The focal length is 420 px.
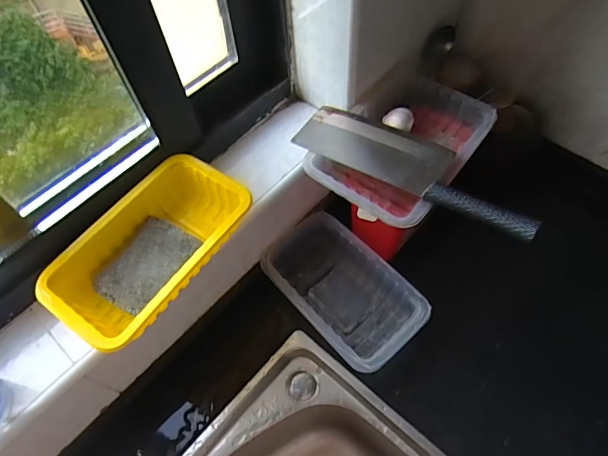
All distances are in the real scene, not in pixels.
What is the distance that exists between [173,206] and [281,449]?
1.351 ft

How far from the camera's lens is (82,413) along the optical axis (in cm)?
47.8

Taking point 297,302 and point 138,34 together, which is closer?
point 138,34

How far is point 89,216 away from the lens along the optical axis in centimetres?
46.7

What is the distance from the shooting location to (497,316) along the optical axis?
59.2cm

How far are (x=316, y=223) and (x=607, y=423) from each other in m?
0.44

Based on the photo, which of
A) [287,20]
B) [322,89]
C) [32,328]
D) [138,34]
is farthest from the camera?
[322,89]

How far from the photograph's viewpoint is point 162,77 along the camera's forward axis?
17.06 inches

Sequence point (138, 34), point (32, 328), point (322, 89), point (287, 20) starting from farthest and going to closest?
point (322, 89)
point (287, 20)
point (32, 328)
point (138, 34)

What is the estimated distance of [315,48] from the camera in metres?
0.52

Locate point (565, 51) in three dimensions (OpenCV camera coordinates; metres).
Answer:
(0.349, -0.235, 0.567)

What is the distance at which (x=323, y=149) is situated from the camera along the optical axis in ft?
1.68

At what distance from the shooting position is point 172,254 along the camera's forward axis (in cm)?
46.7

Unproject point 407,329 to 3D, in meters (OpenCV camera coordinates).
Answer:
(0.128, 0.125, 0.525)

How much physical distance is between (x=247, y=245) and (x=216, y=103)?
189mm

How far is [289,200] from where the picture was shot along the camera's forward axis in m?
0.58

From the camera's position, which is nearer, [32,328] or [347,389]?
[32,328]

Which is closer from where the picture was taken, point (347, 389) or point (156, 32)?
point (156, 32)

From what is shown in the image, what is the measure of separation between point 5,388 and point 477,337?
1.832 ft

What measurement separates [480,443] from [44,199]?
1.885 feet

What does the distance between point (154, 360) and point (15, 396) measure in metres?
0.15

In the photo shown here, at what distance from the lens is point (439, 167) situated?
18.84 inches

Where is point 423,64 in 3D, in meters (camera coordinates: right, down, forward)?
(0.180, -0.246, 0.640)
